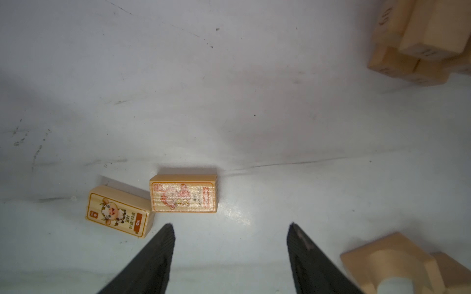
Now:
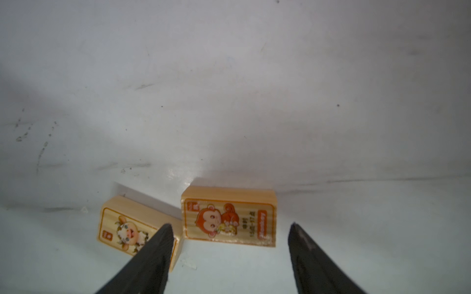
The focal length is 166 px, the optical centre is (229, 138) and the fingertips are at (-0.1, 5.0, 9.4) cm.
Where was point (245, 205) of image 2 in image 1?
[194, 184]
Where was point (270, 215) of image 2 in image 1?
[211, 190]
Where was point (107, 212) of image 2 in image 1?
[93, 196]
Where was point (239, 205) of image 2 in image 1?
[190, 185]
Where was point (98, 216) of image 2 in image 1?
[86, 201]
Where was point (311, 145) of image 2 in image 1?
[240, 141]
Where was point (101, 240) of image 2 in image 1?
[89, 219]
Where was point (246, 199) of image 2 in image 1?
[195, 180]
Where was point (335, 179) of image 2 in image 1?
[256, 165]
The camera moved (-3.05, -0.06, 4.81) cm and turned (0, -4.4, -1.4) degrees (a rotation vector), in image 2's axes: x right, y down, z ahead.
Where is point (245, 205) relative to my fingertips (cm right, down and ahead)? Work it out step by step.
Match in image 1: (194, 184)
Lens distortion: small
Without the rotation = (194, 184) rotated by (0, 4.4, 1.4) degrees = (206, 183)
Disparity in x = 206 - 245 = -39 px
Pixels from centre = 206 - 229 = -23 px
Depth = (focal length · move right - pixels from centre · move ahead) / disparity = (166 · (-3.05) - (-23) · 4.81) / (-39) = (-506.3 - (-110.63)) / (-39) = -395.67 / (-39) = 10.1 cm
Right of the camera ≈ 1.0 cm
Down from the camera ≈ 3.8 cm
From the fingertips = (right, down, depth) - fingertips = (1.0, 3.8, 10.1) - (-0.1, 5.0, 9.4) = (1.1, -1.2, 0.7) cm
Between the fingers? maybe
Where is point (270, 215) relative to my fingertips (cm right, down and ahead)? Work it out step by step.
Match in image 1: (211, 190)
Lens distortion: small
Without the rotation = (211, 190) rotated by (0, 4.4, 1.4) degrees = (223, 189)
Disparity in x = 223 - 270 = -47 px
Pixels from centre = 223 - 229 = -6 px
Depth = (focal length · move right - pixels from centre · move ahead) / disparity = (166 · (-3.05) - (-6) · 4.81) / (-47) = (-506.3 - (-28.86)) / (-47) = -477.44 / (-47) = 10.2 cm
Right of the camera ≈ 2.5 cm
Down from the camera ≈ 4.4 cm
From the fingertips = (right, down, depth) - fingertips = (2.5, 4.4, 10.2) - (-0.1, 5.0, 9.4) = (2.6, -0.6, 0.8) cm
Between the fingers? maybe
